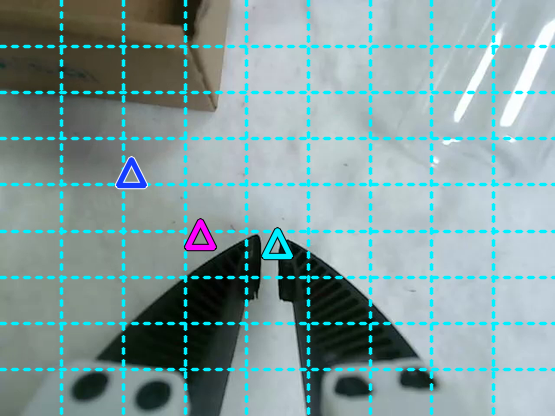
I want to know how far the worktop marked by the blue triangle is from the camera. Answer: Estimated at 14.9 centimeters.
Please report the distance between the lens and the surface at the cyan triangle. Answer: Looks like 14.6 centimeters.
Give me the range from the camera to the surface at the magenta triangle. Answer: 14.7 centimeters or so.
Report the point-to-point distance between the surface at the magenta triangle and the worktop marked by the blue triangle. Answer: It comes to 3.5 centimeters.
